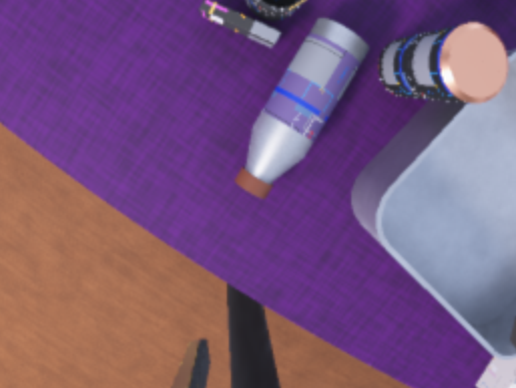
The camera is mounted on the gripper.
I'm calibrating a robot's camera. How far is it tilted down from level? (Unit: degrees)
Approx. 76°.
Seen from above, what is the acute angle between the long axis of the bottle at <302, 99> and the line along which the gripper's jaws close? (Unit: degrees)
Approx. 57°.
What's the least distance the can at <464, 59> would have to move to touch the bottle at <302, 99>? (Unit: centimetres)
Approx. 1.8 cm.
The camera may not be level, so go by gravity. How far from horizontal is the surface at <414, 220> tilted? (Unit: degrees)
Approx. 0°.
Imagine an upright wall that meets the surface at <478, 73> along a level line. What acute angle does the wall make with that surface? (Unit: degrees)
Approx. 90°.
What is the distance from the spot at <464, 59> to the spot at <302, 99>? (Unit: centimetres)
Approx. 12.8 cm.
